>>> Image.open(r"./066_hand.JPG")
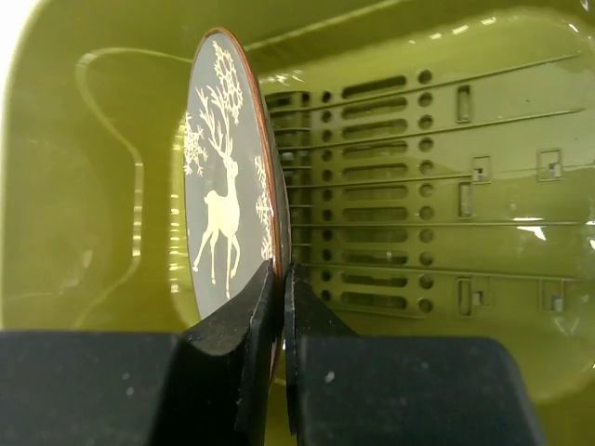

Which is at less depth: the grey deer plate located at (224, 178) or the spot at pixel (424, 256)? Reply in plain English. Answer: Between the grey deer plate located at (224, 178) and the spot at pixel (424, 256), the lens is nearest to the grey deer plate located at (224, 178).
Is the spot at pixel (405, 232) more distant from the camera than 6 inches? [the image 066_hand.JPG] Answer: yep
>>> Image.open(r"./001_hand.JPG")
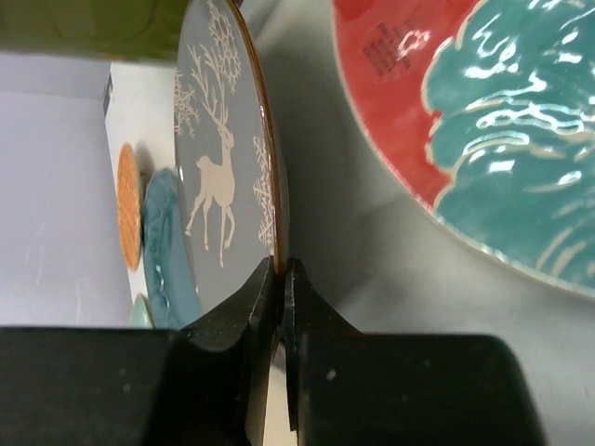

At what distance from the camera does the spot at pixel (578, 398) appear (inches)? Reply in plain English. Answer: Measured from the camera, the spot at pixel (578, 398) is 4.3 inches away.
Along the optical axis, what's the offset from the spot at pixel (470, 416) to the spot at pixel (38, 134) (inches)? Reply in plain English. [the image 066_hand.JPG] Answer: The camera's distance to the spot at pixel (38, 134) is greater than its distance to the spot at pixel (470, 416) by 9.4 inches.
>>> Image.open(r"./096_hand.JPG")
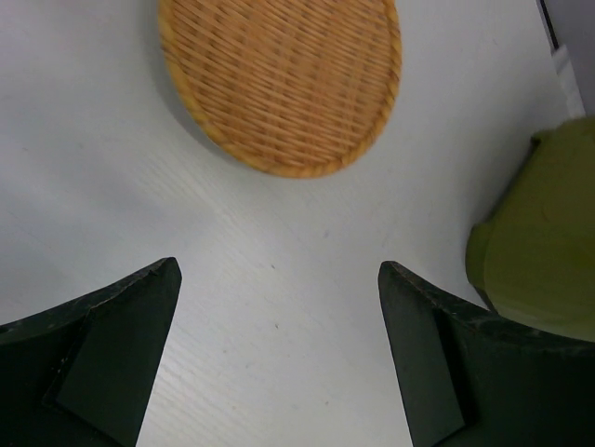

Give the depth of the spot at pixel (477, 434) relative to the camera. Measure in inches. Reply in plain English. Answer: The spot at pixel (477, 434) lies at roughly 2.9 inches from the camera.
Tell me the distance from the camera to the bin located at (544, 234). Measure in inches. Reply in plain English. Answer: The distance from the camera to the bin located at (544, 234) is 12.4 inches.
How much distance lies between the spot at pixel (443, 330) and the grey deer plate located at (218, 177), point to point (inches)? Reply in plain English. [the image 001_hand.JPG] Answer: The straight-line distance between the spot at pixel (443, 330) and the grey deer plate located at (218, 177) is 6.1 inches.
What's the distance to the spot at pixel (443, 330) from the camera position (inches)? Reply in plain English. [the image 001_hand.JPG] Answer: The depth of the spot at pixel (443, 330) is 5.7 inches.
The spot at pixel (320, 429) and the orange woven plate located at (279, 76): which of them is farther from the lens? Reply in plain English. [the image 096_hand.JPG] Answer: Between the spot at pixel (320, 429) and the orange woven plate located at (279, 76), the more distant from the lens is the spot at pixel (320, 429).
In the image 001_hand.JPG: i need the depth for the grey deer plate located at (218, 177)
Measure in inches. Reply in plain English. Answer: In camera coordinates, the grey deer plate located at (218, 177) has a depth of 9.0 inches.
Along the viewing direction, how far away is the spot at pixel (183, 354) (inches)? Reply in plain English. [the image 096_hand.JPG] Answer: The photo places the spot at pixel (183, 354) at a depth of 9.7 inches.
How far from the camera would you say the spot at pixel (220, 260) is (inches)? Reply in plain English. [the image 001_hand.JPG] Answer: The camera sees the spot at pixel (220, 260) at a depth of 9.3 inches.
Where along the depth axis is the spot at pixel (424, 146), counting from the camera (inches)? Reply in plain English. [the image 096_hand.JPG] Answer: The range from the camera to the spot at pixel (424, 146) is 13.1 inches.
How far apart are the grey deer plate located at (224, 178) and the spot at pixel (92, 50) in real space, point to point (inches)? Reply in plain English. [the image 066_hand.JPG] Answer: From the grey deer plate located at (224, 178) to the spot at pixel (92, 50) it is 6.5 inches.
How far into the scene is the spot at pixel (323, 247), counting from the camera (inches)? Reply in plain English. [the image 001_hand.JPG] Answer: The range from the camera to the spot at pixel (323, 247) is 8.0 inches.
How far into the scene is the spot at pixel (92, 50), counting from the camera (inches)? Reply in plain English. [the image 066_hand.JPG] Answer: The photo places the spot at pixel (92, 50) at a depth of 10.6 inches.
